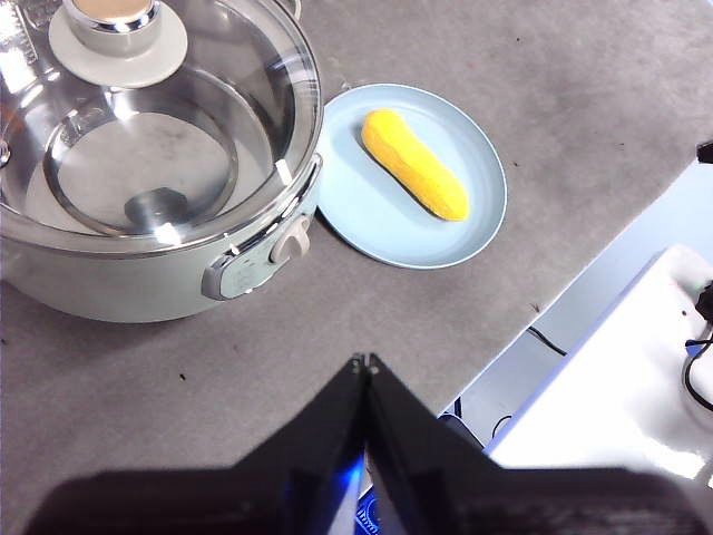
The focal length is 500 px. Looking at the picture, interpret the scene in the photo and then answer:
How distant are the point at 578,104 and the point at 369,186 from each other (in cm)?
30.0

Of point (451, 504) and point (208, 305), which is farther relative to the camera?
point (208, 305)

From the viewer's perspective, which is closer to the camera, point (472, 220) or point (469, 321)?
point (469, 321)

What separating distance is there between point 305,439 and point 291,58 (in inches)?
12.84

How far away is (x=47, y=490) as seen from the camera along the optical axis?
333 millimetres

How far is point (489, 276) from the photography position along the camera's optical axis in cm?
48.0

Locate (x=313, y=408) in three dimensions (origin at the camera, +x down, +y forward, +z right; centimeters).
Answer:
(2.7, 9.9, -1.0)

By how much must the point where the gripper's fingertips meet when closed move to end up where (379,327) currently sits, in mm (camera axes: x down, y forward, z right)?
(24, 302, 13)

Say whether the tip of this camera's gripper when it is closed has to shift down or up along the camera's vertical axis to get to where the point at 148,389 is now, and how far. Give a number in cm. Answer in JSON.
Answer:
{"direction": "down", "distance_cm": 6.2}

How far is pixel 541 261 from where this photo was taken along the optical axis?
19.74 inches

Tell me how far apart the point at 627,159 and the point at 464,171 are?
0.218 meters

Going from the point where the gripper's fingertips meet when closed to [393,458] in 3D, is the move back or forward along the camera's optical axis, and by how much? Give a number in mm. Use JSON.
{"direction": "back", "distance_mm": 48}

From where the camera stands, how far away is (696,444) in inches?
19.30

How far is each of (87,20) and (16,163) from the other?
14.0cm

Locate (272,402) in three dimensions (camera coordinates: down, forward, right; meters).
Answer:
(0.104, 0.389, -0.071)

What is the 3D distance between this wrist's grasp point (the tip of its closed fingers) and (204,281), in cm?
21.1

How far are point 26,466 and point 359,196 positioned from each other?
32.5 centimetres

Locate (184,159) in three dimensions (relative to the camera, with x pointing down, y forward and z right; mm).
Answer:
(-87, 409, -145)

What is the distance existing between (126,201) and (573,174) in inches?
17.55

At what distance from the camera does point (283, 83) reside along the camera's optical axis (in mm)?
366

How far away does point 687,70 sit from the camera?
2.221ft

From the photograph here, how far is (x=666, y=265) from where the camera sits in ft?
2.164

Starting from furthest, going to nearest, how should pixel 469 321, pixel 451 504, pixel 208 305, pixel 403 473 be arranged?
1. pixel 469 321
2. pixel 208 305
3. pixel 403 473
4. pixel 451 504

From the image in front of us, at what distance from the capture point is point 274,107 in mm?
391

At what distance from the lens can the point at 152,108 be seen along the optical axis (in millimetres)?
402

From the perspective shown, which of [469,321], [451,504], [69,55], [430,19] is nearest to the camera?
[451,504]

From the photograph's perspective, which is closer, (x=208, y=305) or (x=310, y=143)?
(x=310, y=143)
